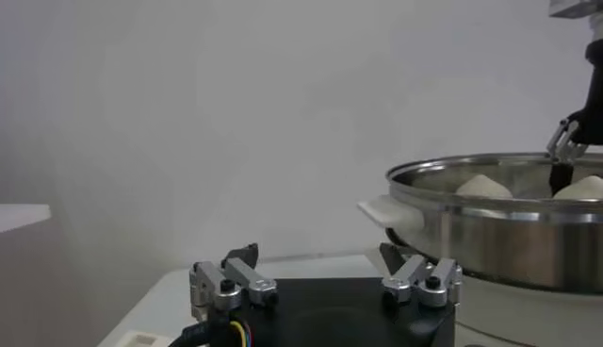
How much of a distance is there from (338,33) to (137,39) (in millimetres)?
398

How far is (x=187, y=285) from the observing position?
62.3 cm

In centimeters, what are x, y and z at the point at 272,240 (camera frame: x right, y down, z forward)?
(-6.4, 13.8, 69.2)

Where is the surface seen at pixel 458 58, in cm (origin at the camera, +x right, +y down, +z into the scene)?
(31.0, -23.6, 61.1)

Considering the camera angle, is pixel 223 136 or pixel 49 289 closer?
pixel 223 136

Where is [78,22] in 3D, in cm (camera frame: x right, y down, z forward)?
(-43.8, -30.6, 60.4)

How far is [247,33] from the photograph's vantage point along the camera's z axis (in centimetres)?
60.5

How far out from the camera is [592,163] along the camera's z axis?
40.5cm

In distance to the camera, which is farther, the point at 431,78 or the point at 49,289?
the point at 49,289

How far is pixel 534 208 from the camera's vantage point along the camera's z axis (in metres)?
0.24

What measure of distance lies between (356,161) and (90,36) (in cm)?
58.8

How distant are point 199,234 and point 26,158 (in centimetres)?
39.8

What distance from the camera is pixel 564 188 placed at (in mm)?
390

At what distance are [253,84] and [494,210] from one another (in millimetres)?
501

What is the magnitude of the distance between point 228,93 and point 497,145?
568mm

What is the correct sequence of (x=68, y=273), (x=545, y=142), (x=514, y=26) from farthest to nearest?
1. (x=68, y=273)
2. (x=545, y=142)
3. (x=514, y=26)

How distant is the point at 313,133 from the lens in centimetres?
64.3

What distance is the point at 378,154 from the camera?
0.65m

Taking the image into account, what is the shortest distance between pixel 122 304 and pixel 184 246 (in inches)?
8.55

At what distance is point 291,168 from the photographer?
0.66 m

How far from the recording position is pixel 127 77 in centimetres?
62.5

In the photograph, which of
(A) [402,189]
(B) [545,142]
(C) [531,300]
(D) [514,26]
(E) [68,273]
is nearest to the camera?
(C) [531,300]
